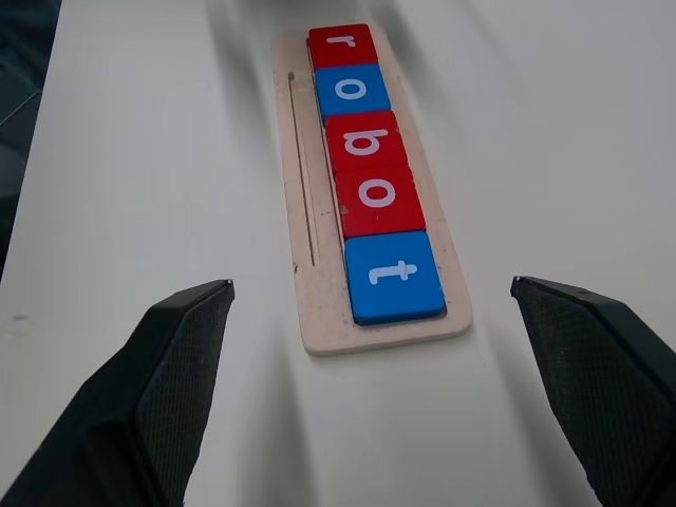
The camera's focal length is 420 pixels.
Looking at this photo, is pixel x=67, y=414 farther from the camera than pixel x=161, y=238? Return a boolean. False
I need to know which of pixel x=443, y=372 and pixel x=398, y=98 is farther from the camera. Pixel x=398, y=98.
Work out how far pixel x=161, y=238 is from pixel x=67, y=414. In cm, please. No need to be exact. Around 12 cm.
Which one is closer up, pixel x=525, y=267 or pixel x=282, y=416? Pixel x=282, y=416.
